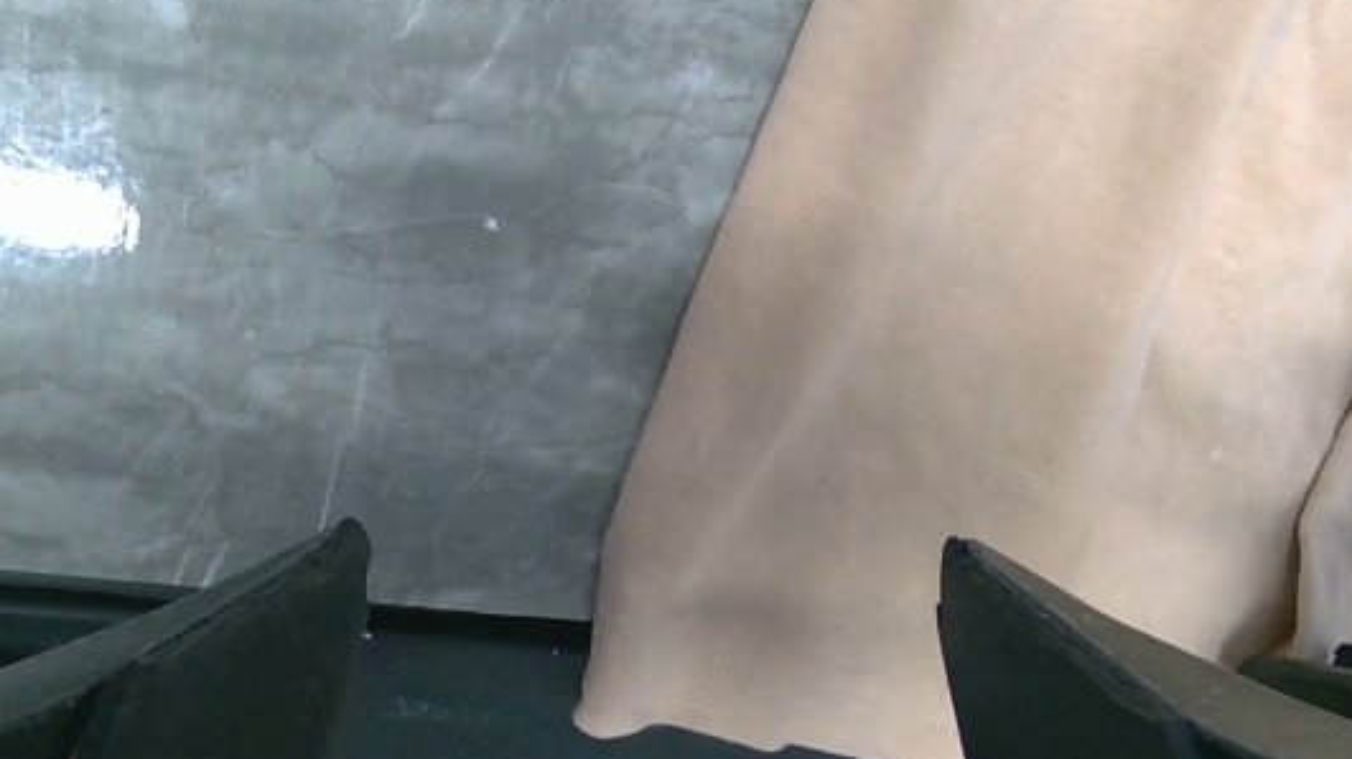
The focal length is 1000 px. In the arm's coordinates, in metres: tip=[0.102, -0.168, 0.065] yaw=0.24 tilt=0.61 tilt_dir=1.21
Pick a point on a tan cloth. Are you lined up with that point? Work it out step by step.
Tan cloth: at (1075, 278)
Spot straight below the gripper: (554, 418)
Offset right in the picture ~ 0.122 m
Offset up in the picture ~ 0.020 m
Picture right, in the arm's axes = (cos(yaw), sin(yaw)) = (cos(0.24), sin(0.24)) = (0.971, 0.238)
Picture up, in the arm's axes = (-sin(yaw), cos(yaw)) = (-0.238, 0.971)
Move = offset right * picture right + offset up * picture up = 0.122 * (0.971, 0.238) + 0.020 * (-0.238, 0.971) = (0.114, 0.048) m
Target = tip + move = (0.102, -0.168) + (0.114, 0.048) = (0.216, -0.120) m
Distance to move = sqrt(0.114**2 + 0.048**2) = 0.124 m
Lined up (within 0.02 m)? 0.124 >= 0.02, so no
